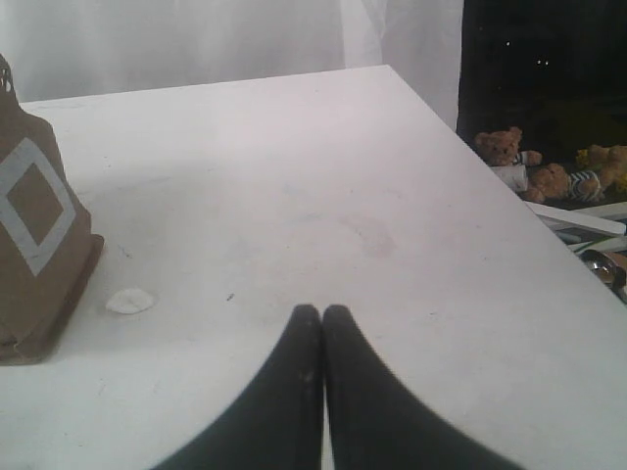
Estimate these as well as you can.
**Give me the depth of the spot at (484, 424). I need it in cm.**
Around 26.9cm

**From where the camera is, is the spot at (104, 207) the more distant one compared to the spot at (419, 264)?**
Yes

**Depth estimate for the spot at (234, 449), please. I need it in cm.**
Around 6.3cm

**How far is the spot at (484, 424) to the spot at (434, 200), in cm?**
Around 21.8cm

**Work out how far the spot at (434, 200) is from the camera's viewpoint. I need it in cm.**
Around 44.4cm

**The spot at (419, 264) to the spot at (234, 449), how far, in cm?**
Around 32.5cm

